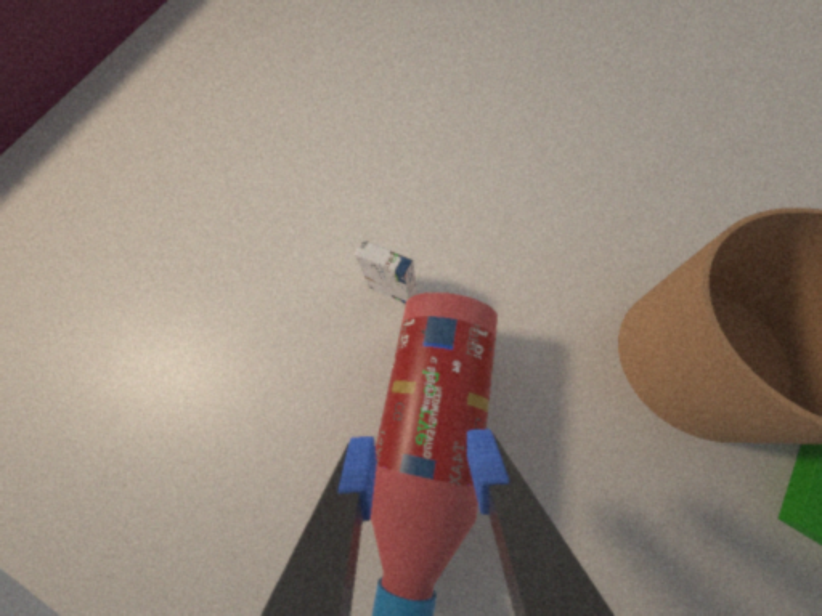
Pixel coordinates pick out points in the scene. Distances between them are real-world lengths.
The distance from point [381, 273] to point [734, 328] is 24.2cm.
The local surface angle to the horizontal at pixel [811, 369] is 88 degrees.
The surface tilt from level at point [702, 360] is 89 degrees.
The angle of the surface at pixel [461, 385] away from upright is 66 degrees.
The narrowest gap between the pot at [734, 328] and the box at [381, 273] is 14.3cm.
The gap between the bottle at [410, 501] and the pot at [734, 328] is 8.5cm.
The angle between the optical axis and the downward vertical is 22 degrees.
